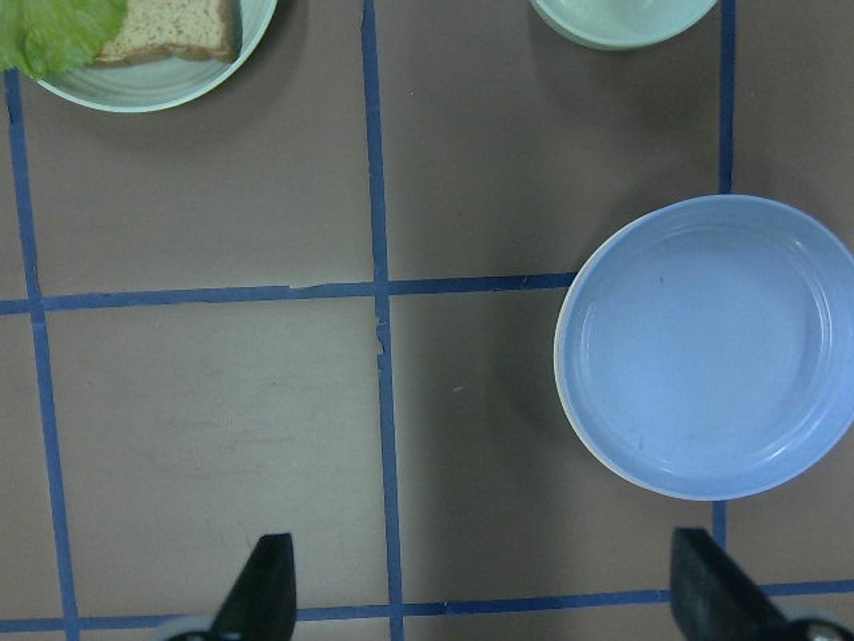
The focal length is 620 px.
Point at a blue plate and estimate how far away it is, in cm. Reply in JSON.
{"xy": [707, 347], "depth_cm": 43.7}
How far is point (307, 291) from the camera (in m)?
0.44
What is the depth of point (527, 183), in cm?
43.1
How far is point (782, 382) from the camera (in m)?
0.44
